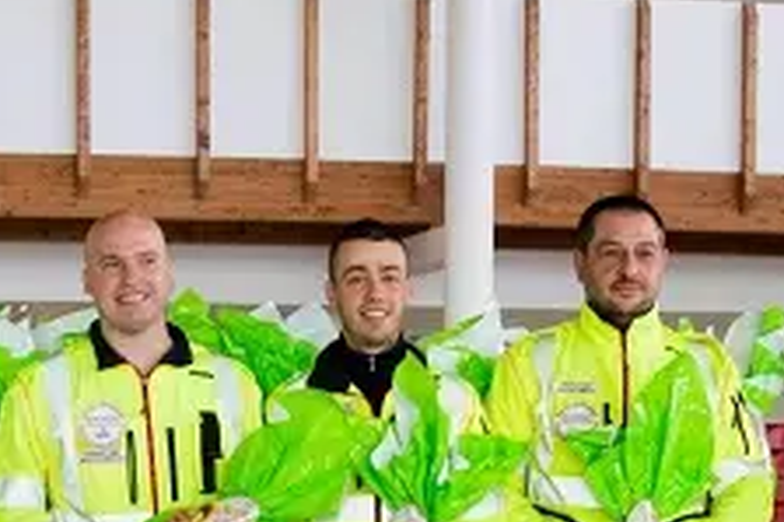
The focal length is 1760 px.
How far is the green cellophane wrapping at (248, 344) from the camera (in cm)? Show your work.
Edge pixels: (170, 318), (321, 345)
True size ~ 36.3 cm
Size in the image = sqrt((321 - 170)**2 + (345 - 318)**2) = 153 px
Distance = focal length * true size / size in the image = 1760 * 36.3 / 153 = 417.6 cm
